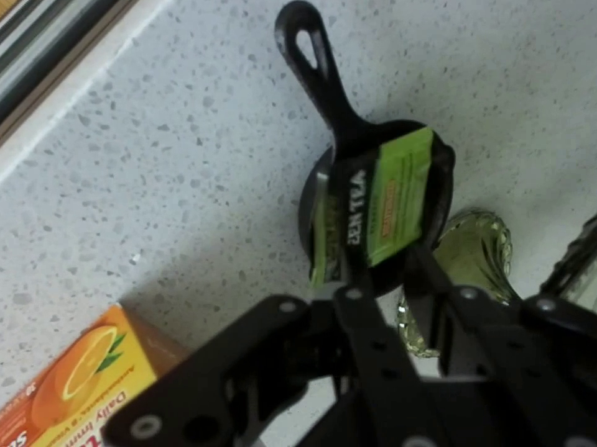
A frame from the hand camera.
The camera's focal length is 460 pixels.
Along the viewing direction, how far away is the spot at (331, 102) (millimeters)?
About 182 millimeters

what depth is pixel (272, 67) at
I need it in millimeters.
About 187 millimeters

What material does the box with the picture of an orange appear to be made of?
Thin cardboard

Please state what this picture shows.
The picture shows a black robotic gripper above a speckled countertop, near a small black pan holding green and black tea packaging.

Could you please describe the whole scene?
A speckled, light grey countertop is viewed from above, with a small black pan containing tea packaging near the centre. An orange and yellow box lies at the lower left, and a yellowish glass object stands to the right of the pan. Black gripper parts extend into view from the bottom, and metallic bars are visible at the upper left.

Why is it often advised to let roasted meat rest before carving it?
Resting helps the meat retain more of its juices when it is carved.

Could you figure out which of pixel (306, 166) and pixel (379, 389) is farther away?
Pixel (306, 166)

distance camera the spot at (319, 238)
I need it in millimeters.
About 201 millimeters

